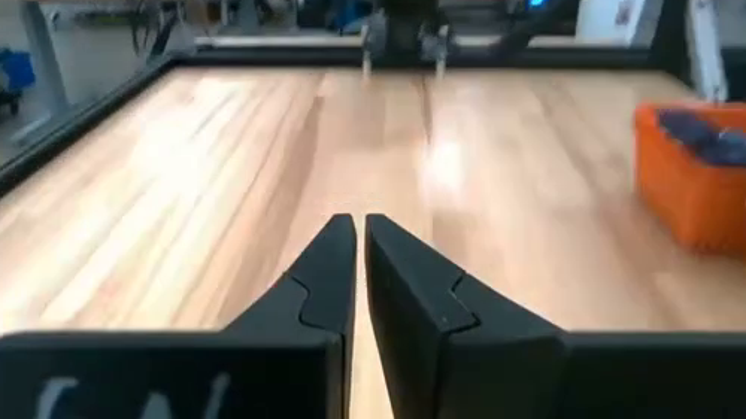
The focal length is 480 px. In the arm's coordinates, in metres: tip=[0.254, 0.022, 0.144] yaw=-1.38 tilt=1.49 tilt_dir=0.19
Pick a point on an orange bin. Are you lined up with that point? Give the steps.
Orange bin: at (696, 193)
Going straight down, the gripper lands: below the image
Gap right in the image ≈ 0.235 m
Gap up in the image ≈ 0.186 m
Image right, in the arm's axes = (cos(yaw), sin(yaw)) = (cos(-1.38), sin(-1.38)) = (0.190, -0.982)
Image up, in the arm's axes = (-sin(yaw), cos(yaw)) = (0.982, 0.190)
Move = gap right × image right + gap up × image up = 0.235 × (0.190, -0.982) + 0.186 × (0.982, 0.190) = (0.227, -0.195) m
Goal = tip + move = (0.254, 0.022) + (0.227, -0.195) = (0.481, -0.173) m
Length of the move = √(0.227² + (-0.195)²) = 0.299 m
Lined up (within 0.02 m)? 0.299 ≥ 0.02, so no
